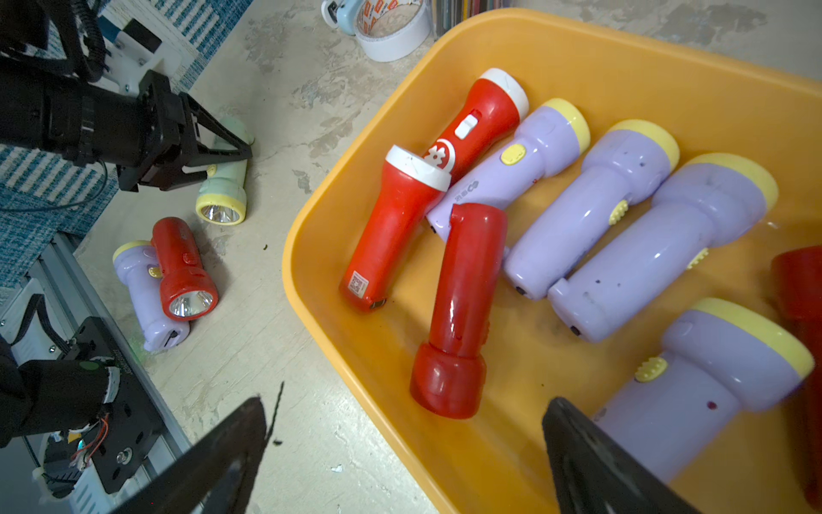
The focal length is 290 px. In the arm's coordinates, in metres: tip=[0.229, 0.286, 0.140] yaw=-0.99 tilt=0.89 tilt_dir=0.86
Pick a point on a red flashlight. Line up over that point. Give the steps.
Red flashlight: pixel (449, 365)
Spot straight below the gripper: (453, 401)
Error right in the image: about -0.001 m
Error up in the image: about 0.019 m
Image right, in the arm's axes = (cos(yaw), sin(yaw)) = (cos(-0.99), sin(-0.99)) = (0.549, -0.836)
Image up, in the arm's axes = (-sin(yaw), cos(yaw)) = (0.836, 0.549)
Move = error right * image right + error up * image up = -0.001 * (0.549, -0.836) + 0.019 * (0.836, 0.549) = (0.015, 0.011) m
Goal = tip + move = (0.229, 0.286) + (0.015, 0.011) = (0.244, 0.297) m
Distance to move = sqrt(0.015^2 + 0.011^2) = 0.019 m
Lined up before moving (within 0.02 m)? 0.019 < 0.02, so yes
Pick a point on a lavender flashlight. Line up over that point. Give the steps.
Lavender flashlight: pixel (632, 159)
Spot straight below the gripper: (453, 401)
Error right in the image: about 0.116 m
Error up in the image: about 0.127 m
Image right, in the arm's axes = (cos(yaw), sin(yaw)) = (cos(-0.99), sin(-0.99)) = (0.549, -0.836)
Image up, in the arm's axes = (-sin(yaw), cos(yaw)) = (0.836, 0.549)
Move = error right * image right + error up * image up = 0.116 * (0.549, -0.836) + 0.127 * (0.836, 0.549) = (0.170, -0.027) m
Goal = tip + move = (0.229, 0.286) + (0.170, -0.027) = (0.399, 0.259) m
Distance to move = sqrt(0.170^2 + (-0.027)^2) = 0.172 m
Lined up before moving (within 0.02 m)? 0.172 >= 0.02, so no
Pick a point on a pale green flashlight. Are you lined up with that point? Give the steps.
Pale green flashlight: pixel (221, 200)
Spot straight below the gripper: (453, 401)
Error right in the image: about -0.245 m
Error up in the image: about 0.175 m
Image right, in the arm's axes = (cos(yaw), sin(yaw)) = (cos(-0.99), sin(-0.99)) = (0.549, -0.836)
Image up, in the arm's axes = (-sin(yaw), cos(yaw)) = (0.836, 0.549)
Move = error right * image right + error up * image up = -0.245 * (0.549, -0.836) + 0.175 * (0.836, 0.549) = (0.012, 0.301) m
Goal = tip + move = (0.229, 0.286) + (0.012, 0.301) = (0.241, 0.587) m
Distance to move = sqrt(0.012^2 + 0.301^2) = 0.301 m
Lined up (within 0.02 m)? 0.301 >= 0.02, so no
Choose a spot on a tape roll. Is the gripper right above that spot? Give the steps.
Tape roll: pixel (392, 47)
Spot straight below the gripper: (453, 401)
Error right in the image: about -0.054 m
Error up in the image: about 0.330 m
Image right, in the arm's axes = (cos(yaw), sin(yaw)) = (cos(-0.99), sin(-0.99)) = (0.549, -0.836)
Image up, in the arm's axes = (-sin(yaw), cos(yaw)) = (0.836, 0.549)
Move = error right * image right + error up * image up = -0.054 * (0.549, -0.836) + 0.330 * (0.836, 0.549) = (0.246, 0.226) m
Goal = tip + move = (0.229, 0.286) + (0.246, 0.226) = (0.475, 0.512) m
Distance to move = sqrt(0.246^2 + 0.226^2) = 0.334 m
Lined up (within 0.02 m)? 0.334 >= 0.02, so no
